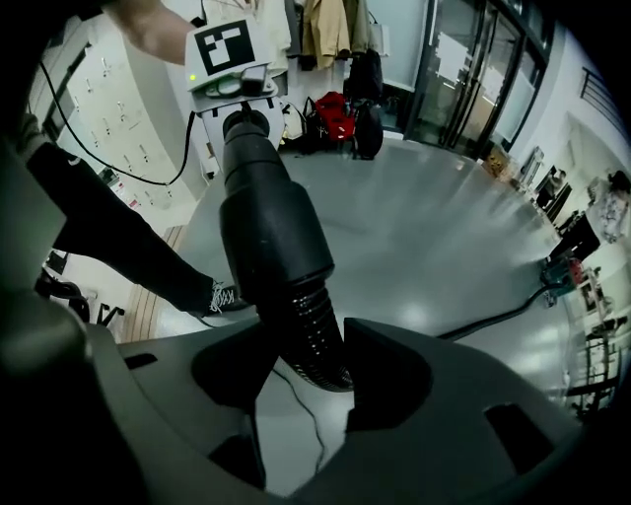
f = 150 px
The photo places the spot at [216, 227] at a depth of 76.7 cm.
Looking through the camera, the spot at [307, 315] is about 6.7 cm away.
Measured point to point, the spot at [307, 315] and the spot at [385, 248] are 73.3 cm apart.
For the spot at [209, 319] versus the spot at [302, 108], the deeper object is the spot at [302, 108].
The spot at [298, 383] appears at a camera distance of 41.5 cm.
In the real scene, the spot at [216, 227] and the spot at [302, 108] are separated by 119.5 cm, point to point.
